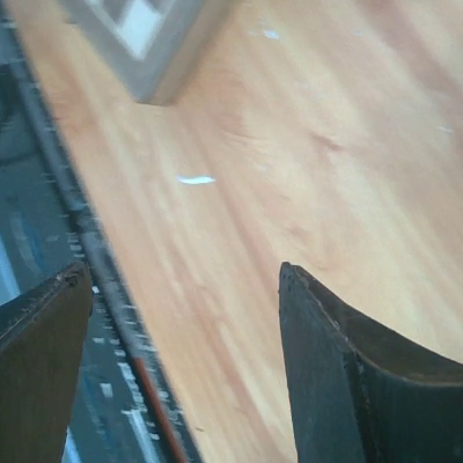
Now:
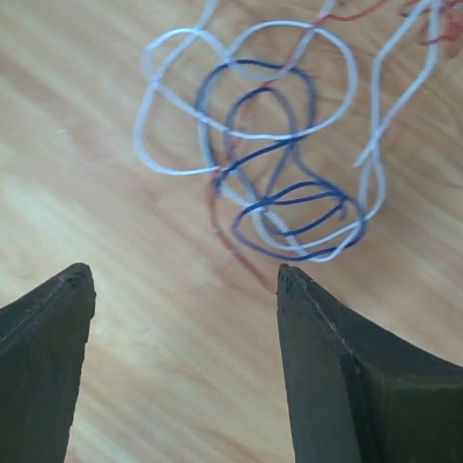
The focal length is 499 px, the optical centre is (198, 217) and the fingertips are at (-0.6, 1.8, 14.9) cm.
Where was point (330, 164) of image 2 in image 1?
out of view
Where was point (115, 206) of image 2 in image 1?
out of view
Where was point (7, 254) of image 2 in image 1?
[311, 237]
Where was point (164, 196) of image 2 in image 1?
out of view
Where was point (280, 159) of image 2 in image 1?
out of view
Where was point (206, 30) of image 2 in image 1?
out of view
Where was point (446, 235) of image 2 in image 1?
out of view
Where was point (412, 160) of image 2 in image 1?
out of view
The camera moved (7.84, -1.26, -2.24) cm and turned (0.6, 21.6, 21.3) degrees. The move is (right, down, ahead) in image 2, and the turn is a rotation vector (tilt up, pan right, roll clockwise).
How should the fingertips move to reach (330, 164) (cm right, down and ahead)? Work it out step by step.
In image 1: out of view, so can't triangulate
Depth by eye ≈ 24.1 cm
Right of the camera = (x - centre x) * depth / focal length = (330 - 198) * 24.1 / 499 = 6.4 cm
Down from the camera = (y - centre y) * depth / focal length = (164 - 217) * 24.1 / 499 = -2.6 cm
Offset = (right, down, depth) - fingertips = (6.4, -2.6, 24.1) - (-0.6, 1.8, 14.9) = (7.0, -4.4, 9.2) cm
Between the fingers? no
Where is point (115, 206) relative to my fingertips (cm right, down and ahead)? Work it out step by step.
In image 1: out of view, so can't triangulate
Depth by eye ≈ 28.1 cm
Right of the camera = (x - centre x) * depth / focal length = (115 - 198) * 28.1 / 499 = -4.7 cm
Down from the camera = (y - centre y) * depth / focal length = (206 - 217) * 28.1 / 499 = -0.6 cm
Offset = (right, down, depth) - fingertips = (-4.7, -0.6, 28.1) - (-0.6, 1.8, 14.9) = (-4.1, -2.4, 13.2) cm
Between the fingers? no
